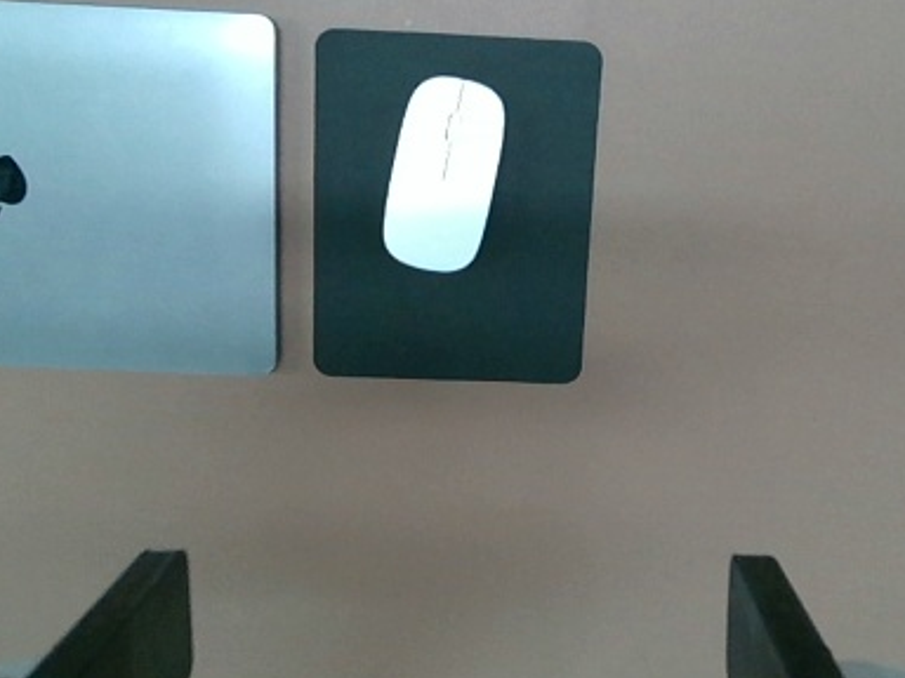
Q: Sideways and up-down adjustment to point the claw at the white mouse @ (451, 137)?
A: The offset is 1.1 inches to the left and 3.3 inches up.
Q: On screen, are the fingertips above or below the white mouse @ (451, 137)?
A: The fingertips appear below the white mouse @ (451, 137) in the frame.
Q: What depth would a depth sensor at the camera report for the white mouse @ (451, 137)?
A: It's roughly 20.1 inches from the lens.
